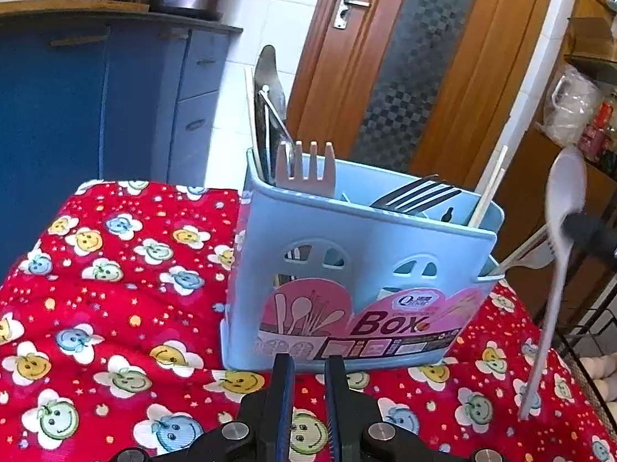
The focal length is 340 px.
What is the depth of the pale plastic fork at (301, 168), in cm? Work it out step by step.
Physical span ≈ 2.5 cm
Opposite edges: (275, 168), (335, 170)
Apparent span = √((335 - 275)² + (170 - 168)²) = 60 px
Distance = focal length × physical span / apparent span = 340 × 2.5 / 60 = 14.2 cm
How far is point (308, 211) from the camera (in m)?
0.154
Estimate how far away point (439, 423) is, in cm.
22.6
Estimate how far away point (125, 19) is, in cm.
46.6
